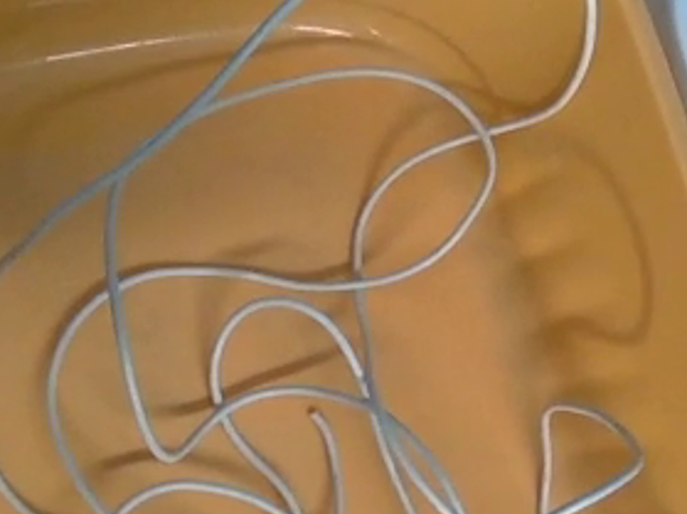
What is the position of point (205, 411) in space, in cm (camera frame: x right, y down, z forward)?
(-2.8, 3.2, 19.9)

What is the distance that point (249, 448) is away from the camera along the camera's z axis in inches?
7.81

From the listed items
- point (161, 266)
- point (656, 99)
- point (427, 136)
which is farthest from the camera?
point (427, 136)

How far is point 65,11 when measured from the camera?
18.9 cm

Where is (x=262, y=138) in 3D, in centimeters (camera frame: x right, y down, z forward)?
(-1.8, -2.6, 21.5)

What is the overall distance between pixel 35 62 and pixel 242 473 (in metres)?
0.094

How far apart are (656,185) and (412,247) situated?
6.0 centimetres

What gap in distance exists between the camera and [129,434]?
0.193 m

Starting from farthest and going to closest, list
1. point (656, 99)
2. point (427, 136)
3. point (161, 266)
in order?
point (427, 136), point (161, 266), point (656, 99)

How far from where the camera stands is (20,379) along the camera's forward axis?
18.8 cm

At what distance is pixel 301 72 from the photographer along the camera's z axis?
219mm

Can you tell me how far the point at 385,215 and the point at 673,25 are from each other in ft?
0.243

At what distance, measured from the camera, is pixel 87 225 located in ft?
0.653

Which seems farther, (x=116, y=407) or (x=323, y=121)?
(x=323, y=121)

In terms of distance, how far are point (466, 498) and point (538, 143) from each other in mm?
80

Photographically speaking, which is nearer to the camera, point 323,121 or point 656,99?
point 656,99

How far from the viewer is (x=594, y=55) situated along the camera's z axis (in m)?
0.188

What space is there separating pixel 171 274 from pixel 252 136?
3.6 cm

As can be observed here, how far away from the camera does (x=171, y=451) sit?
7.65 inches

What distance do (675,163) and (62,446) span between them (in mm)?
129

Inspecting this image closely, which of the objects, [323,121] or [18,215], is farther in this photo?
[323,121]

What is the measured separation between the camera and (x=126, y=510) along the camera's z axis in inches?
7.26

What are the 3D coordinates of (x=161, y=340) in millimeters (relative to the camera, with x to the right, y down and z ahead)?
(-38, 17, 199)
